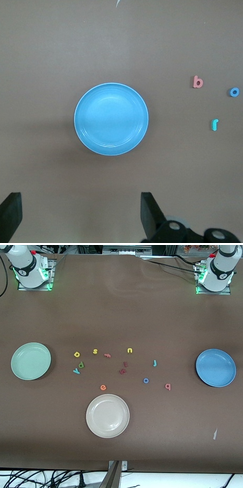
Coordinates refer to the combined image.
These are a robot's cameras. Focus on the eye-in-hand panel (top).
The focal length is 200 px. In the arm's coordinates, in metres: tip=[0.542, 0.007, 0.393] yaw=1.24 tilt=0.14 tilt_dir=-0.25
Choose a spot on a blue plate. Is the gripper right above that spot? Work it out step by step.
Blue plate: pixel (111, 119)
Where the gripper would land: (88, 110)
Error right in the picture ≈ 0.061 m
Error up in the picture ≈ -0.026 m
Picture right, in the arm's axes = (cos(yaw), sin(yaw)) = (cos(1.24), sin(1.24)) = (0.325, 0.946)
Picture up, in the arm's axes = (-sin(yaw), cos(yaw)) = (-0.946, 0.325)
Move = error right * picture right + error up * picture up = 0.061 * (0.325, 0.946) + (-0.026) * (-0.946, 0.325) = (0.044, 0.049) m
Target = tip + move = (0.542, 0.007) + (0.044, 0.049) = (0.586, 0.056) m
Distance to move = sqrt(0.044^2 + 0.049^2) = 0.066 m
Lined up (within 0.02 m)? 0.066 >= 0.02, so no
